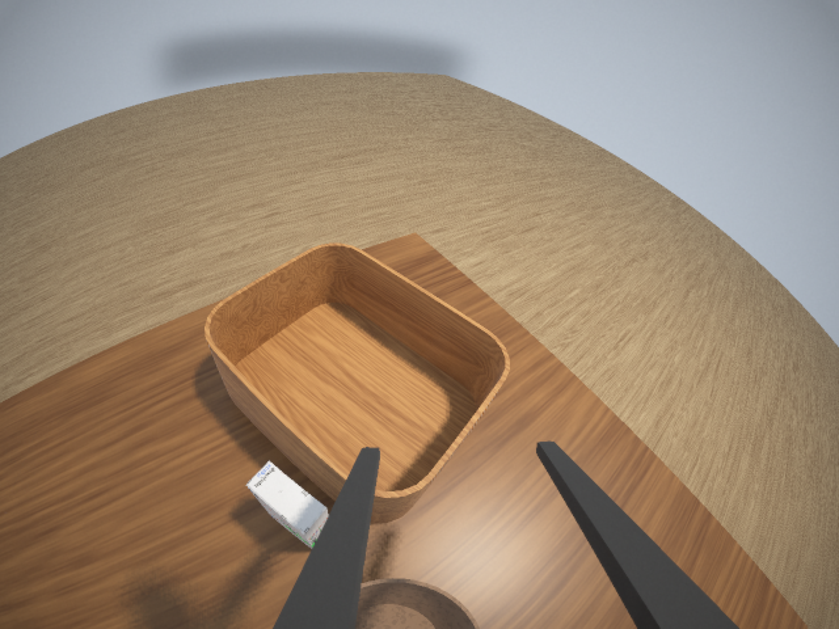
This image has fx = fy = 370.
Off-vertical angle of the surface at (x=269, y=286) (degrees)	0°
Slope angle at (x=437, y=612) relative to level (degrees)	65°
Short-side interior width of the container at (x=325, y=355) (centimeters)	12.0 centimetres
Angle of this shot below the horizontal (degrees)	45°
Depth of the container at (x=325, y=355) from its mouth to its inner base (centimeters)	5.9 centimetres
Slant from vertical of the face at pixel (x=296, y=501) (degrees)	90°
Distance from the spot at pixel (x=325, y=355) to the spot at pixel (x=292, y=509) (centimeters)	14.1 centimetres
